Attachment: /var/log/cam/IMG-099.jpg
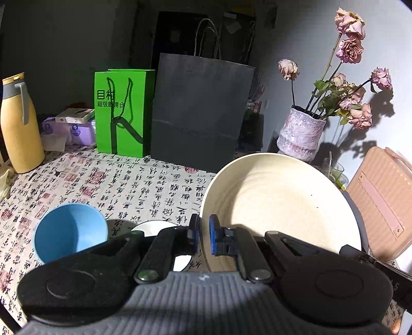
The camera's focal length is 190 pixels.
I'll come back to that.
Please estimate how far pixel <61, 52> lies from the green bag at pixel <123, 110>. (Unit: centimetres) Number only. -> 289.3
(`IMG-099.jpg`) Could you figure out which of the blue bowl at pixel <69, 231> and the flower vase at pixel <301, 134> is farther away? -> flower vase
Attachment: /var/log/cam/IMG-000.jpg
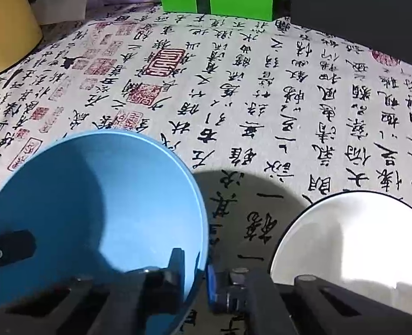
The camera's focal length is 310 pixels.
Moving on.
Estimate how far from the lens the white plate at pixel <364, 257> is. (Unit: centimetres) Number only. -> 19.7
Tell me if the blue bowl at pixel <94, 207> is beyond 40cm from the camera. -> No
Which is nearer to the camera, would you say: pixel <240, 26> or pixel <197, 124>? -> pixel <197, 124>
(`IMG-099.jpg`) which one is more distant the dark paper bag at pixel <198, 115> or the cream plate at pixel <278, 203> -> dark paper bag
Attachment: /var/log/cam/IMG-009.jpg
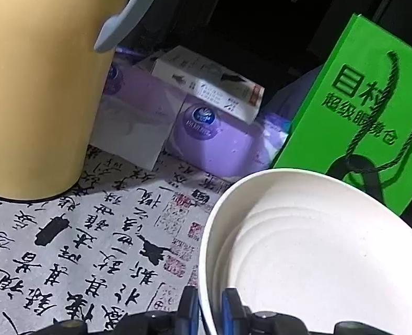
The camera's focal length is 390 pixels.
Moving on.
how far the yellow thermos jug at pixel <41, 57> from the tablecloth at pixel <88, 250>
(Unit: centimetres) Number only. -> 17.4
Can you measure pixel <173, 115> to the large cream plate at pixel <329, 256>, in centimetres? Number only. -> 31.3
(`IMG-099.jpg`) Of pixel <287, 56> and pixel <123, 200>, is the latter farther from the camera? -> No
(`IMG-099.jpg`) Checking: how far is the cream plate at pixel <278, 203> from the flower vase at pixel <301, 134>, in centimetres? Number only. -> 40.9
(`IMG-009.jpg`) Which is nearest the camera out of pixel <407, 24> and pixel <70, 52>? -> pixel <70, 52>
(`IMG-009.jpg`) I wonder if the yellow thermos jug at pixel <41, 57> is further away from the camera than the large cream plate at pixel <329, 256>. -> Yes
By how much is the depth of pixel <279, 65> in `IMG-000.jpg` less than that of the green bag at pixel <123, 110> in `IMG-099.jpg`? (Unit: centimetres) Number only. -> 16.1
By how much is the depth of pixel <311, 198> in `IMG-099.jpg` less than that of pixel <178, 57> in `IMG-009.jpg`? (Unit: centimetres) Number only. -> 26.2
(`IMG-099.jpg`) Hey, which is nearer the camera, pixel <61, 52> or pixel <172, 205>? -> pixel <172, 205>
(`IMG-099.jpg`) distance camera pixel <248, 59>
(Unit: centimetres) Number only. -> 265.9
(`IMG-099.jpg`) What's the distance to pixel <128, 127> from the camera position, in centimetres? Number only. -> 55.4
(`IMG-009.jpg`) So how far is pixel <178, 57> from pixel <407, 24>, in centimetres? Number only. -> 282.5
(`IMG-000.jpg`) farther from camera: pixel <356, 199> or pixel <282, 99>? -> pixel <282, 99>
